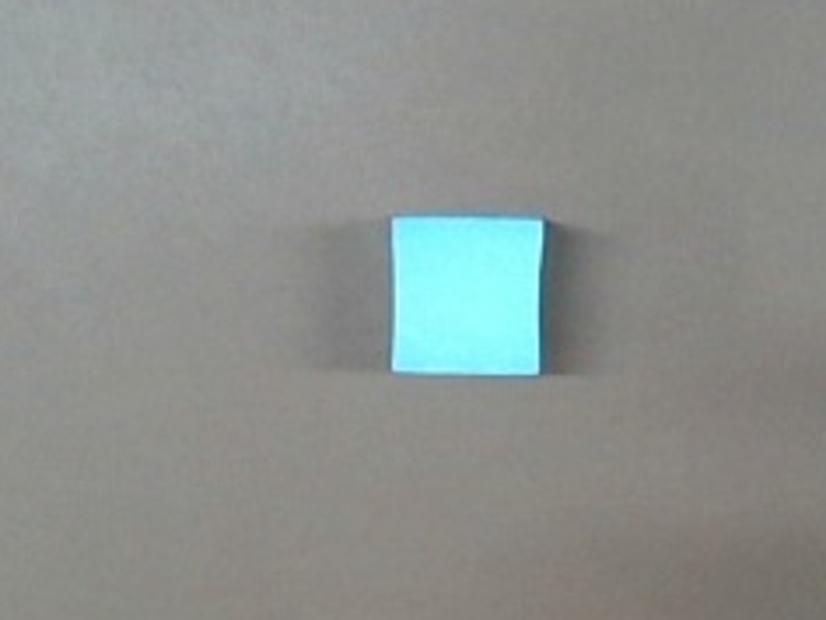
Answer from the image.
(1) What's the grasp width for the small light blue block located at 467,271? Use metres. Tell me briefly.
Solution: Best guess: 0.058 meters.
